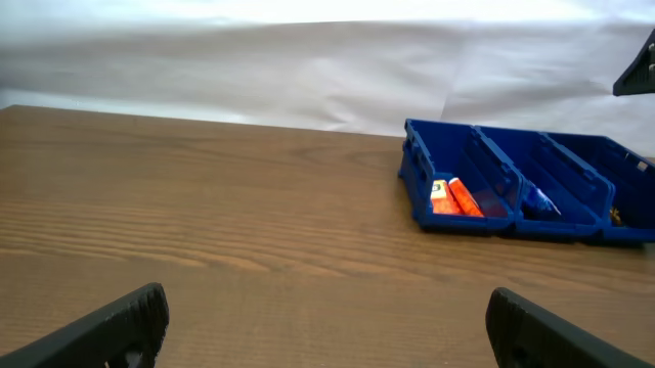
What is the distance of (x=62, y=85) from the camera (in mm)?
592

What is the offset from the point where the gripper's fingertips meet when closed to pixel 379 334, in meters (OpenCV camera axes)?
(0.048, 0.088, 0.176)

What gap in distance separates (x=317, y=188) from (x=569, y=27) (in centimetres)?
46.8

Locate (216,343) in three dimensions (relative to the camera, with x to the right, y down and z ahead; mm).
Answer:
(-80, 123, 256)

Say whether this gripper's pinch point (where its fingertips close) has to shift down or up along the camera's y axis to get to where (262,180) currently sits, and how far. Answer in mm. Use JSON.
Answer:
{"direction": "up", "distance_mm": 42}

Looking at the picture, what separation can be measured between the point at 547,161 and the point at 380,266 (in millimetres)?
293

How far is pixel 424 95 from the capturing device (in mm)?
575

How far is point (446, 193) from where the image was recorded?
401mm

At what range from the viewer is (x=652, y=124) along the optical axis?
0.598 meters

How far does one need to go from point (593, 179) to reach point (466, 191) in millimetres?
136

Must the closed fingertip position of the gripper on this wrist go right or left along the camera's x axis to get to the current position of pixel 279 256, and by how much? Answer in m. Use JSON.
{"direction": "left", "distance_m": 0.042}

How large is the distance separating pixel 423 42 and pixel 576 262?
373 mm

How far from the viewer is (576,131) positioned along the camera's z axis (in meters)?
0.606

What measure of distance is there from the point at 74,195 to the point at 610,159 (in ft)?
2.319

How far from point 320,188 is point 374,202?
0.074 meters

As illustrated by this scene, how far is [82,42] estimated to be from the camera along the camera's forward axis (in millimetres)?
552

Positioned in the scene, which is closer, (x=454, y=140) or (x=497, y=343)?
(x=497, y=343)

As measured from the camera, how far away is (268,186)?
446mm

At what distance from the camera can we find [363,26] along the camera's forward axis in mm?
519

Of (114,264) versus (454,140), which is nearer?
(114,264)

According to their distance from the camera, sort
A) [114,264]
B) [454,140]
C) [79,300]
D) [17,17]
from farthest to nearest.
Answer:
[17,17], [454,140], [114,264], [79,300]

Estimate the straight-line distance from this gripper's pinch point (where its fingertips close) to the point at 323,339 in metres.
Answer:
0.191

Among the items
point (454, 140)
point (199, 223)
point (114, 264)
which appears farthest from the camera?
point (454, 140)

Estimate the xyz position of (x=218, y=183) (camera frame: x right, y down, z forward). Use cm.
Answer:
(-13.6, -0.2, 44.4)

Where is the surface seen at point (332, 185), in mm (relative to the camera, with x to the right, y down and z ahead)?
(16, 1, 461)

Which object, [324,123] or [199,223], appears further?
[324,123]

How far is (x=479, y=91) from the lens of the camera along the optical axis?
22.37 inches
